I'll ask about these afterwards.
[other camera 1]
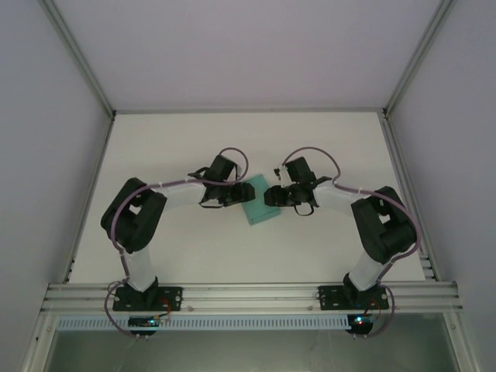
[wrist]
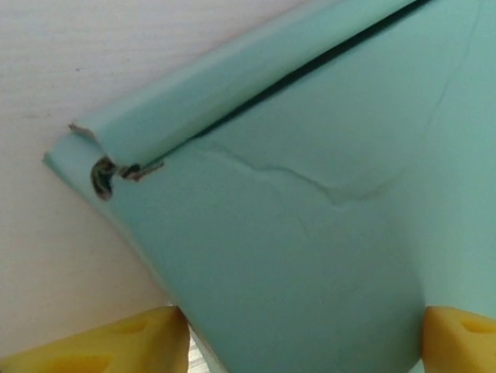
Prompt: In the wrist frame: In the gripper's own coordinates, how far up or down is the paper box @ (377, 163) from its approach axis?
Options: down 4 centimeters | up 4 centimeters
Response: up 4 centimeters

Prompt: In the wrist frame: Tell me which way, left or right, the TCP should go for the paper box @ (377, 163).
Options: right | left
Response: right

